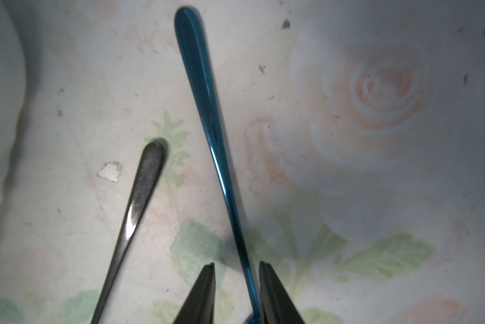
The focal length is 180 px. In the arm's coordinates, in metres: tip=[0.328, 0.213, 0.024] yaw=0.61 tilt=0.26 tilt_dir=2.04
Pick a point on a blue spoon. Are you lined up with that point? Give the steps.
Blue spoon: at (209, 126)
Going straight down, the gripper lands at: (232, 254)
Error right in the image ≈ -0.012 m
Error up in the image ≈ 0.068 m
Image right, in the arm's axes = (cos(yaw), sin(yaw)) = (cos(0.61), sin(0.61)) = (0.820, 0.573)
Image up, in the arm's axes = (-sin(yaw), cos(yaw)) = (-0.573, 0.820)
Move = error right · image right + error up · image up = -0.012 · (0.820, 0.573) + 0.068 · (-0.573, 0.820) = (-0.049, 0.049) m
New position = tip + move = (0.328, 0.213) + (-0.049, 0.049) = (0.279, 0.262) m
Length of the move = √((-0.049)² + 0.049²) = 0.069 m
Lined up (within 0.02 m)? 0.069 ≥ 0.02, so no
